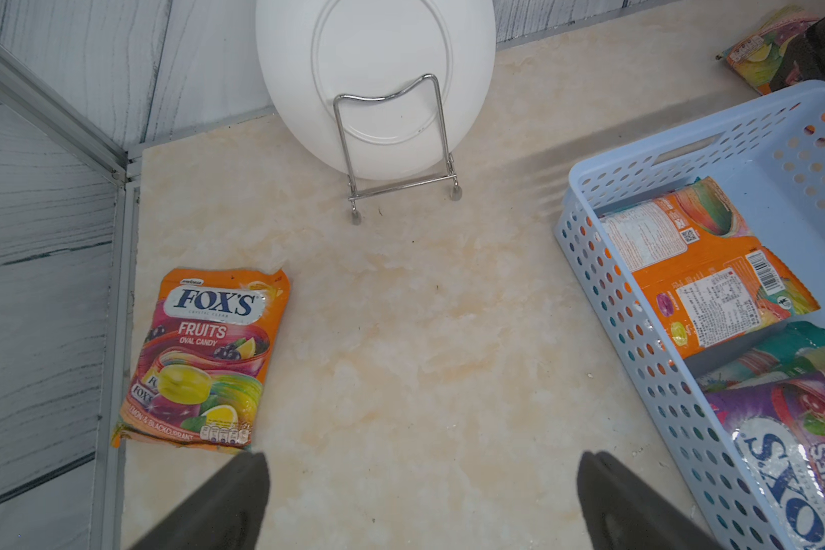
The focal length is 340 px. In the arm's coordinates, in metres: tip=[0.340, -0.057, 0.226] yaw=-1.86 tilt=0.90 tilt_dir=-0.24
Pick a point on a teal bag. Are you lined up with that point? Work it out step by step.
Teal bag: pixel (775, 348)
Where the gripper would land if lowered vertically: (428, 442)
Error right in the image: about 0.292 m
Error up in the image: about 0.065 m
Image right, in the arm's axes = (cos(yaw), sin(yaw)) = (cos(-1.86), sin(-1.86)) = (-0.285, -0.958)
Image up, in the arm's axes = (-sin(yaw), cos(yaw)) = (0.958, -0.285)
Move = error right * image right + error up * image up = 0.292 * (-0.285, -0.958) + 0.065 * (0.958, -0.285) = (-0.021, -0.298) m
Target = tip + move = (0.340, -0.057) + (-0.021, -0.298) = (0.319, -0.355) m
Distance to move = sqrt((-0.021)^2 + (-0.298)^2) = 0.299 m
Lined up (within 0.02 m)? 0.299 >= 0.02, so no
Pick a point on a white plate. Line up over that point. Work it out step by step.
White plate: pixel (375, 54)
Where the gripper would land if lowered vertically: (428, 442)
Error right in the image: about -0.031 m
Error up in the image: about 0.257 m
Image right, in the arm's axes = (cos(yaw), sin(yaw)) = (cos(-1.86), sin(-1.86)) = (-0.285, -0.958)
Image up, in the arm's axes = (-sin(yaw), cos(yaw)) = (0.958, -0.285)
Move = error right * image right + error up * image up = -0.031 * (-0.285, -0.958) + 0.257 * (0.958, -0.285) = (0.255, -0.044) m
Target = tip + move = (0.340, -0.057) + (0.255, -0.044) = (0.595, -0.101) m
Distance to move = sqrt(0.255^2 + (-0.044)^2) = 0.259 m
Lined up already (within 0.02 m)? 0.259 >= 0.02, so no
